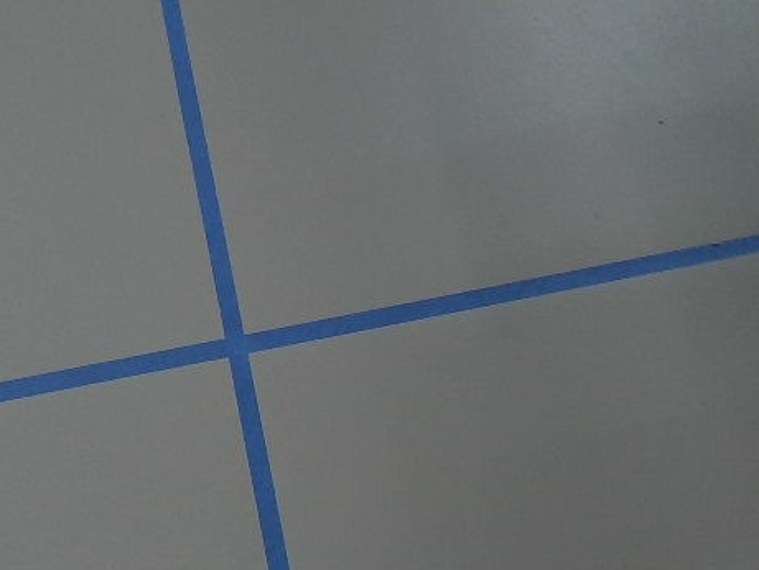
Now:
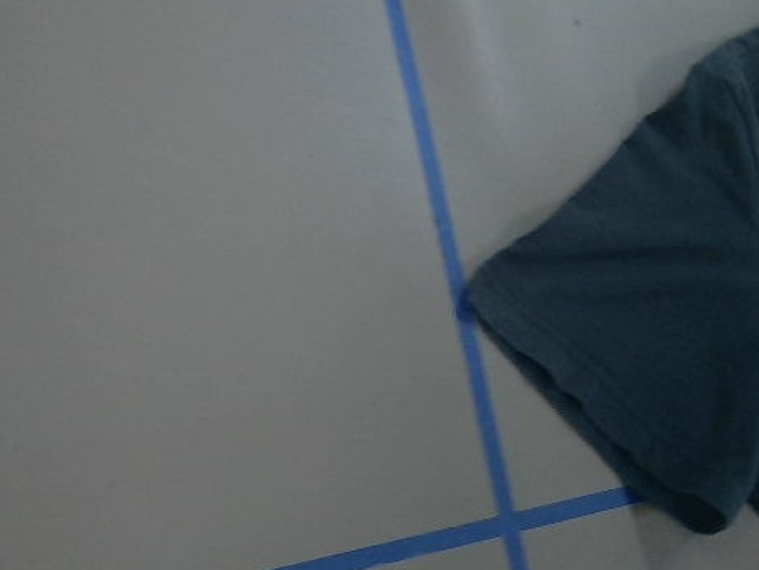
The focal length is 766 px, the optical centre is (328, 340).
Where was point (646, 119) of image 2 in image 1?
out of view
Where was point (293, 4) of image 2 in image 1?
out of view
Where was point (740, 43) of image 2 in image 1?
out of view
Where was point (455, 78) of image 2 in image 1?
out of view
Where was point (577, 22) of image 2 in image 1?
out of view
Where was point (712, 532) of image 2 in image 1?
out of view
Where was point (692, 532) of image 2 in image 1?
out of view
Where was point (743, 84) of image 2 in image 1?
out of view
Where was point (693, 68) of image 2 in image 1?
out of view
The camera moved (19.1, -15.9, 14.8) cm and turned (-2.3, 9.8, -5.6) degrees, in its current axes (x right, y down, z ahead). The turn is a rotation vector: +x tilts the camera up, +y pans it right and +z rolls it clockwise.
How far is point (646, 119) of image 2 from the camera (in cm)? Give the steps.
Match in image 1: out of view, so can't triangulate
Depth by eye ≈ 40.7 cm
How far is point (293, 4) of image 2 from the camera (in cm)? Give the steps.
Match in image 1: out of view, so can't triangulate
Depth by eye ≈ 36.3 cm
